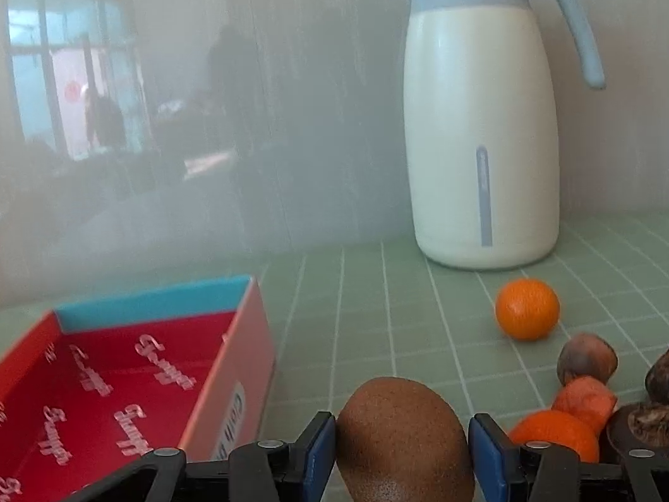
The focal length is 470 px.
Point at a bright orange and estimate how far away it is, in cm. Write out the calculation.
Location: (527, 308)
Opposite edges: (494, 309), (560, 309)
Span in the image = 560 - 494 = 66 px
Actual span ~ 4.0 cm
Distance from the camera = focal length * actual span / span in the image = 470 * 4.0 / 66 = 28.5 cm
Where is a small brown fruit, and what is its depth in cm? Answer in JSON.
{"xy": [587, 358], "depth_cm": 21.8}
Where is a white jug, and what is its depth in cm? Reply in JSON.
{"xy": [482, 113], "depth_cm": 31.7}
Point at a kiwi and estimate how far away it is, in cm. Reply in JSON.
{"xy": [404, 457], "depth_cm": 12.5}
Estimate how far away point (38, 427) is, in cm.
23.2
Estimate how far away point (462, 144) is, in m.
0.329
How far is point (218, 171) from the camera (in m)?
0.441
